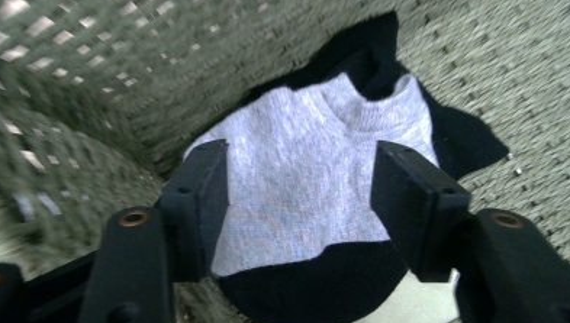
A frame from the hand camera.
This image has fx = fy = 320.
**Looking at this photo, would you say the surface at 486,90 is nearer to the camera than the surface at 231,255?
(A) Yes (B) No**
B

**So how far is the surface at 231,255 from the grey sock @ 314,165?
(A) 2.1 in (B) 4.3 in (C) 6.1 in (D) 3.0 in**
A

**Please report the distance between the lens and the grey sock @ 314,165.
(A) 11.7 in (B) 5.6 in (C) 24.7 in**
B

